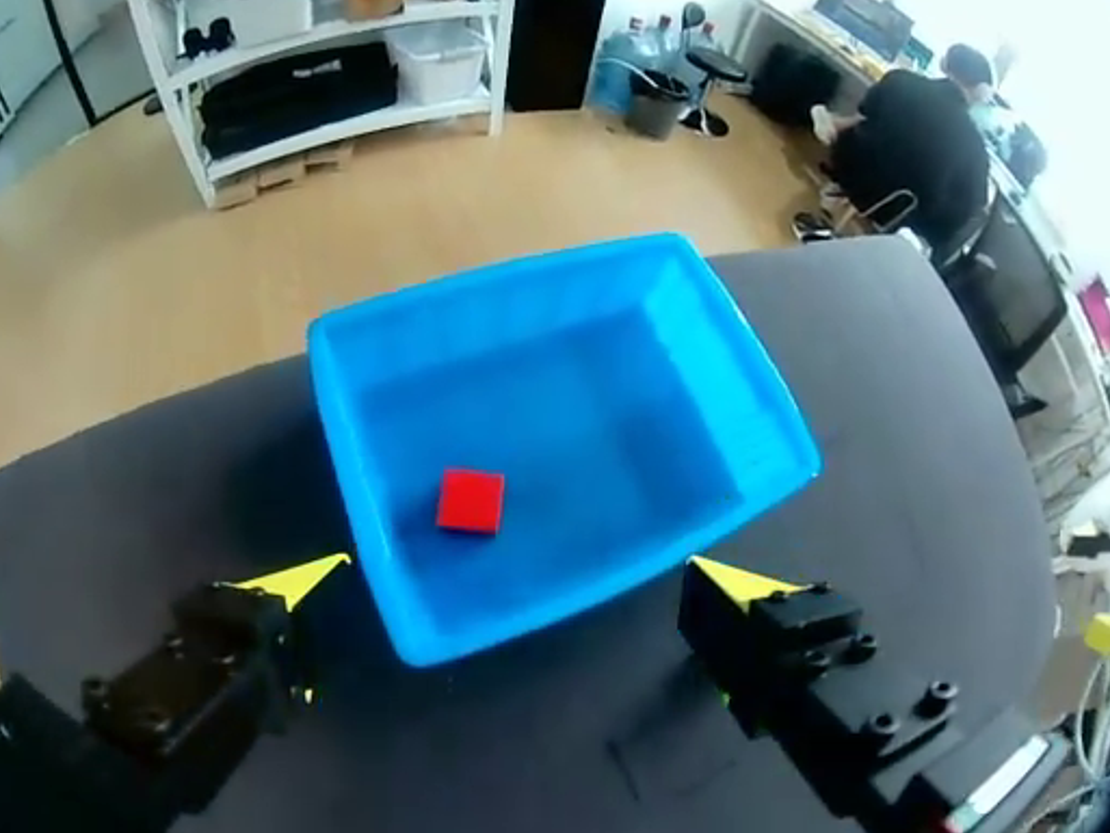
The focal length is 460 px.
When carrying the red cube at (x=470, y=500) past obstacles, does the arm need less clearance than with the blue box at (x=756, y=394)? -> yes
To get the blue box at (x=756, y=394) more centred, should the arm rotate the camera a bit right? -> yes
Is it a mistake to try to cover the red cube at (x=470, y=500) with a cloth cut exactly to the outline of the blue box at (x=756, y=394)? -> no
